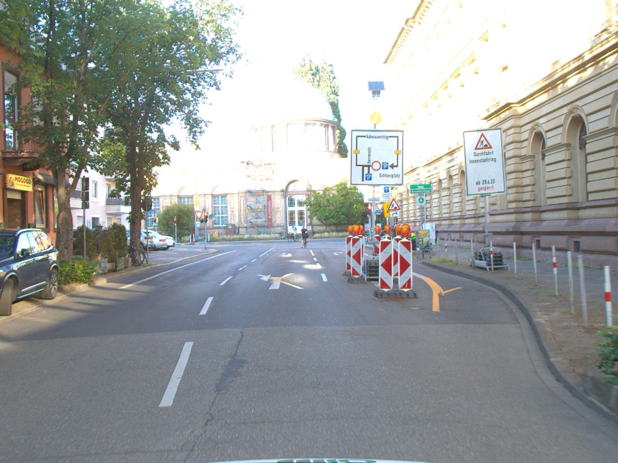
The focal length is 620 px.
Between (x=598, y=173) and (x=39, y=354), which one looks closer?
(x=39, y=354)

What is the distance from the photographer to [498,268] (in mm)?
19235

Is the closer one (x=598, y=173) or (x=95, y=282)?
(x=598, y=173)

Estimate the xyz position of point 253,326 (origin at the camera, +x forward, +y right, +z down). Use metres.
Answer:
(9.78, -0.88, 1.42)

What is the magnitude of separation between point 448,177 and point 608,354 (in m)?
35.2

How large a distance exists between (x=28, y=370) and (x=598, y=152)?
52.8 ft

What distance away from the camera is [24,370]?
732 centimetres

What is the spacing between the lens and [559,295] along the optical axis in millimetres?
12209

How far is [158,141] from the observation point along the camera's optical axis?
26.1m

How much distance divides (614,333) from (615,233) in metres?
12.7

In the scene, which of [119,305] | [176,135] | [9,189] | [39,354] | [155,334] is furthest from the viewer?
[176,135]

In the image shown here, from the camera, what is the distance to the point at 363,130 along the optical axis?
61.0 ft

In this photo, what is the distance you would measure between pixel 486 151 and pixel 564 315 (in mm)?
10981

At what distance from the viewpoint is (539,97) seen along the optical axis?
72.3 ft

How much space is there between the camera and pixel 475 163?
65.9ft

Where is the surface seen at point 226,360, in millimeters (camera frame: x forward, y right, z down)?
(7234, -959, 1427)

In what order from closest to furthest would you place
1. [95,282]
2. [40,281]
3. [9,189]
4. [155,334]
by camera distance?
[155,334] → [40,281] → [95,282] → [9,189]

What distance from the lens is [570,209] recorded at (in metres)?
20.0

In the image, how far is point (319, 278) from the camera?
18.4m

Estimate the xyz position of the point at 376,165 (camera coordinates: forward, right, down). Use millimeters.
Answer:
(18622, 1996, -1885)

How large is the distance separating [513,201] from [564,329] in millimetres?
16341

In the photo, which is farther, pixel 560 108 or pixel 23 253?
pixel 560 108

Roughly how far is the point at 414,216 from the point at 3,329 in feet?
139
